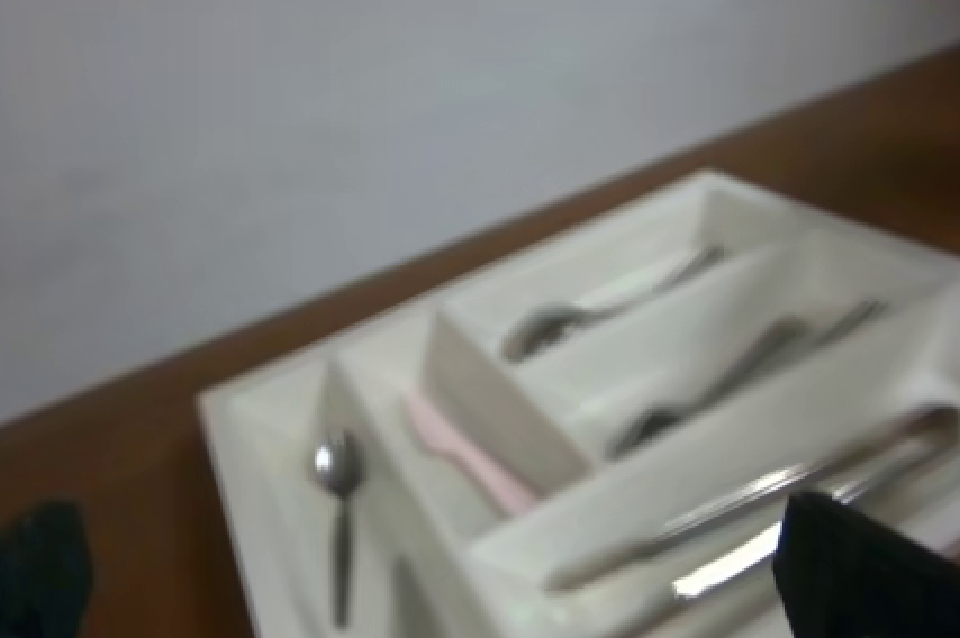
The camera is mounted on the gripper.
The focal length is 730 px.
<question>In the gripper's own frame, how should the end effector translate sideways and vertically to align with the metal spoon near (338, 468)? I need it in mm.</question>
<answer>It's 60 mm left and 228 mm down.</answer>
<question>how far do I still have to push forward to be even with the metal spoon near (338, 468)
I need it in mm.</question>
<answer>Roughly 276 mm.</answer>
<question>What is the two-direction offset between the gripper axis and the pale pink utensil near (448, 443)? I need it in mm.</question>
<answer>It's 7 mm right and 220 mm down.</answer>
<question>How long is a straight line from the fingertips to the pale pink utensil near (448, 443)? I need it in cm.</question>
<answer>Distance is 36.4 cm.</answer>
